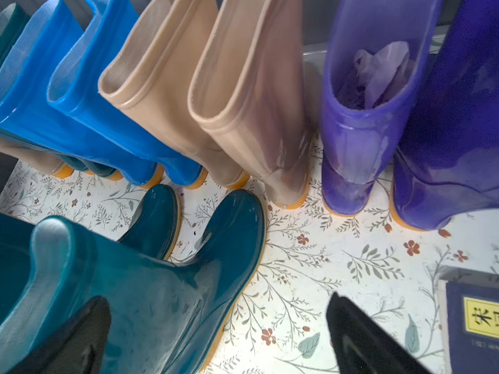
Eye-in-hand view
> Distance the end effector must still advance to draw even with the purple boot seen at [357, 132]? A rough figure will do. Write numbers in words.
Six centimetres
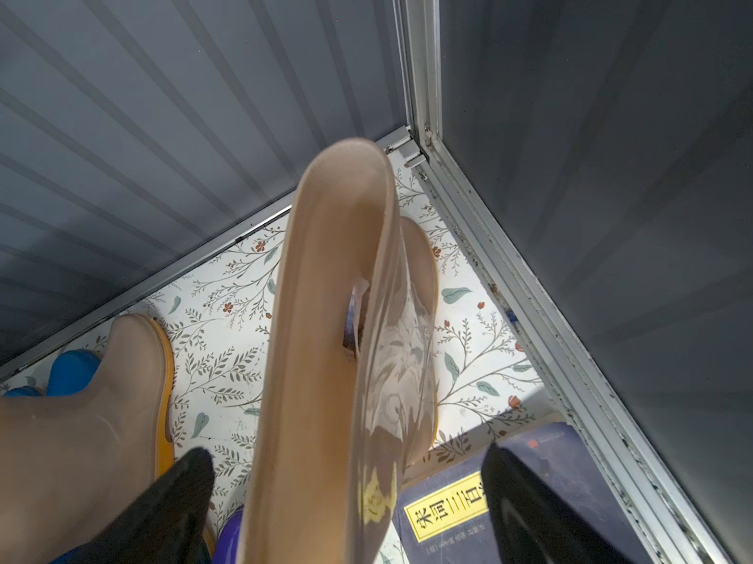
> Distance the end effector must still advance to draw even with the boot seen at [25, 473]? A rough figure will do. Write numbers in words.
Eleven centimetres
